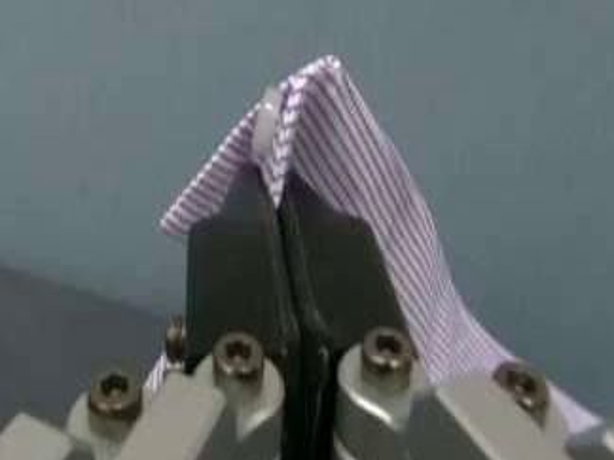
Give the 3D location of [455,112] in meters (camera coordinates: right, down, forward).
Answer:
(0.113, -0.069, 0.501)

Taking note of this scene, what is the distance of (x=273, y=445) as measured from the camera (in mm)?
92

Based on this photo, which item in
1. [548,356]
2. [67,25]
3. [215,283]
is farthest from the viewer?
[548,356]

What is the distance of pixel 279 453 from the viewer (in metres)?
0.094

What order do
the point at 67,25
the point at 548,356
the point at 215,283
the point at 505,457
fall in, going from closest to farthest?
the point at 505,457
the point at 215,283
the point at 67,25
the point at 548,356

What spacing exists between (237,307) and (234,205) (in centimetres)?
2.9

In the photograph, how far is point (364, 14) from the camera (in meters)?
0.453

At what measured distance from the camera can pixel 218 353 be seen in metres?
0.092

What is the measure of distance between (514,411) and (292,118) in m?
0.070

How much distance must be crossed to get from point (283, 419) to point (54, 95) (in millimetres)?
407

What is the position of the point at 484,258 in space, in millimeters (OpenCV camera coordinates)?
(152, 18, 571)

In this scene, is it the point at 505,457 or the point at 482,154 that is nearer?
the point at 505,457

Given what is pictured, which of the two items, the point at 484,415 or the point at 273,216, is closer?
the point at 484,415

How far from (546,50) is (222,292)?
43.8cm

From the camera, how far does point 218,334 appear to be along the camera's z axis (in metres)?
0.099

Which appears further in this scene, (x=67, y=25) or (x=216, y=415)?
(x=67, y=25)

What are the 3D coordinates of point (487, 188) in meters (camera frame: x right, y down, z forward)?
(0.147, -0.026, 0.538)

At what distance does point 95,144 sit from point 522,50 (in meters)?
0.330

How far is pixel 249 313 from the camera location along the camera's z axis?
0.103 metres

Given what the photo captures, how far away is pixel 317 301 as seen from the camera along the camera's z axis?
4.21 inches

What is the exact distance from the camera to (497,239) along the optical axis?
1.839ft

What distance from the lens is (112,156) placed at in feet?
1.568

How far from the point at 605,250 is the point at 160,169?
1.259ft
